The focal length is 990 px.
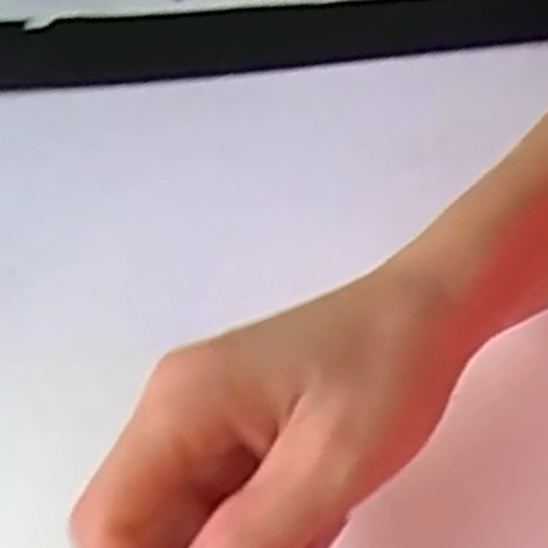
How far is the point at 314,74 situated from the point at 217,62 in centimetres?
4.6

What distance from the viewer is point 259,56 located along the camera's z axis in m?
0.459

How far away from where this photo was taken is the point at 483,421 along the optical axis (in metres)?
0.347

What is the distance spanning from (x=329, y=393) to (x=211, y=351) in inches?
1.29

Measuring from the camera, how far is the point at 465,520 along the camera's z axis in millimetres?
329

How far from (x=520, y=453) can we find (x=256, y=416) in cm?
12.8

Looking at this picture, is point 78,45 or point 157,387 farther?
point 78,45

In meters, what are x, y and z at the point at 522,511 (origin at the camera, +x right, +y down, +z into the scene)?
(0.081, 0.078, 0.333)

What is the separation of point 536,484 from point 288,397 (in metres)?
0.125

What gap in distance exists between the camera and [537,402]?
1.162 feet

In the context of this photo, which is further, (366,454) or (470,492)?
(470,492)

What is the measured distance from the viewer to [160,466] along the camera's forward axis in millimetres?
246

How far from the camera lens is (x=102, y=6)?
491 millimetres

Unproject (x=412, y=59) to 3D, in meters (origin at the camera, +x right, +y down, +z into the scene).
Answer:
(0.065, -0.101, 0.466)

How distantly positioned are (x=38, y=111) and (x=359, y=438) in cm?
26.6

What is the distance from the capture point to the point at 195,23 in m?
0.487

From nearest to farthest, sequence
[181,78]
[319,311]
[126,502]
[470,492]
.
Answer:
[126,502] < [319,311] < [470,492] < [181,78]

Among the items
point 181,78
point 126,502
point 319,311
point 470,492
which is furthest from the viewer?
point 181,78

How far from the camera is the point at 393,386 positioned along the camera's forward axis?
10.19 inches

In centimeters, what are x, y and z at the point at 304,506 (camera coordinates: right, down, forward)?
(0.7, 5.7, 24.5)

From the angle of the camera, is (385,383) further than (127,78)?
No

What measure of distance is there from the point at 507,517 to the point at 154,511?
137 mm

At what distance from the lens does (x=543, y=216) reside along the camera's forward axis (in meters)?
0.329
